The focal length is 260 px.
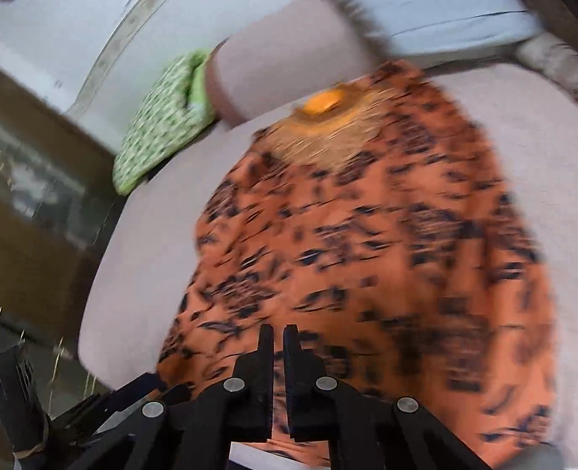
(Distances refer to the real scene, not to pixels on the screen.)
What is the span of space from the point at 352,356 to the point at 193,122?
2.185 feet

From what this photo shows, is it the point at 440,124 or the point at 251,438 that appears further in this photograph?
the point at 440,124

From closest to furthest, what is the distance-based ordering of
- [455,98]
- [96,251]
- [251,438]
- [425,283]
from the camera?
1. [251,438]
2. [425,283]
3. [455,98]
4. [96,251]

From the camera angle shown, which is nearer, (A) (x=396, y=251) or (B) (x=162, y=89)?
(A) (x=396, y=251)

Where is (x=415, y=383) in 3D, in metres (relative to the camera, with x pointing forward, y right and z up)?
(0.147, 0.092, -0.102)

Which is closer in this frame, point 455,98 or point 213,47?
point 455,98

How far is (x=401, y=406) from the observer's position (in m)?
0.06

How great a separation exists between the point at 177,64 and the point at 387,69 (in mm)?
678

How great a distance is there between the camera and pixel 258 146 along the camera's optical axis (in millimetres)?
412

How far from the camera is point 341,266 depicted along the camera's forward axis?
23.5cm

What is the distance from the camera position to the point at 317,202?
0.30 metres

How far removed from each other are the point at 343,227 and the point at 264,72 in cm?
48.1

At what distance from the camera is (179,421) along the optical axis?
5.7 cm

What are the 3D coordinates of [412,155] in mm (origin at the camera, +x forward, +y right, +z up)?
(248, 132, 88)

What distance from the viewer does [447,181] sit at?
0.676ft

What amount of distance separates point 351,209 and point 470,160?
5.41 inches

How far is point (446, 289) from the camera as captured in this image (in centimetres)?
16.7

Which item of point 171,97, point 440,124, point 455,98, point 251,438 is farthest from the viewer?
point 171,97

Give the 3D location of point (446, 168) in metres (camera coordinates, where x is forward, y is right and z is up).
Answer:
(0.211, 0.150, 0.067)

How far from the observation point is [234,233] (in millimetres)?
343

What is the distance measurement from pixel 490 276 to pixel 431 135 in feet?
0.54

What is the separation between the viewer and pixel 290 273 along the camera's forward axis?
26.0 cm

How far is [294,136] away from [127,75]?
93.5 centimetres
